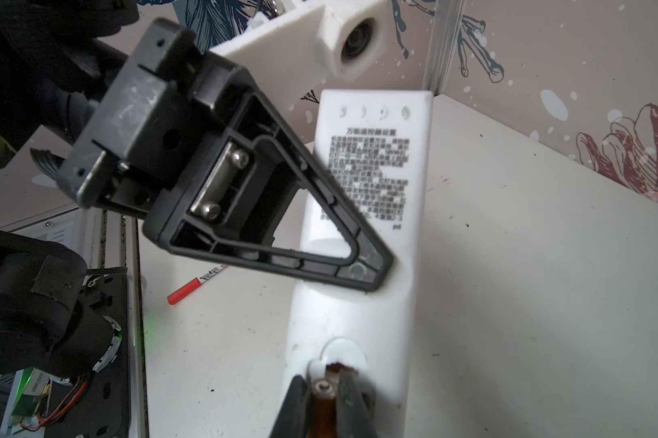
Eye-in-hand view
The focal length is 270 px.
Q1. Which direction along each gripper axis, and how far, to get the fingertips on the white remote control at (377, 169), in cm? Just the number. Use signs: + is right and up and forward.
A1. 2.3, 5.9, 4.6

Q2. how far are the fingertips from the orange battery at (324, 417), in cm? Just the number.
A2. 1.2

Q3. By how much, and which way, is the red-capped marker at (195, 285) off to the side of the gripper, in cm? Just the number. Use signs: + is right.
A3. -16.4

Q4. remaining TCP advance to the red-capped marker at (195, 285), in cm? Just the number.
A4. 23.2

